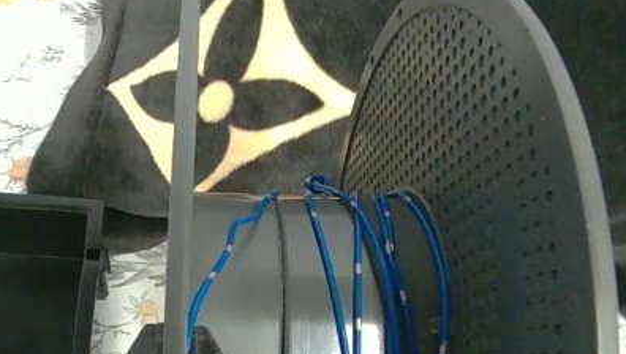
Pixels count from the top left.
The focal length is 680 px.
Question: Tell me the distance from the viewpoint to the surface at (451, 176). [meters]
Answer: Approx. 0.161 m.

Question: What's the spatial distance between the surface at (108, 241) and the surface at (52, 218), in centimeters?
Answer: Approx. 5.8 cm.

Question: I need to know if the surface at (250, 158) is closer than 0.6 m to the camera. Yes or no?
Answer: Yes.

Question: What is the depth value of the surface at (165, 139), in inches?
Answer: Approx. 15.2 in.

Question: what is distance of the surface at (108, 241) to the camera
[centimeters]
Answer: Approx. 43.2 cm.

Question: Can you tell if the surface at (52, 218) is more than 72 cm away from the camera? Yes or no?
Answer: No.

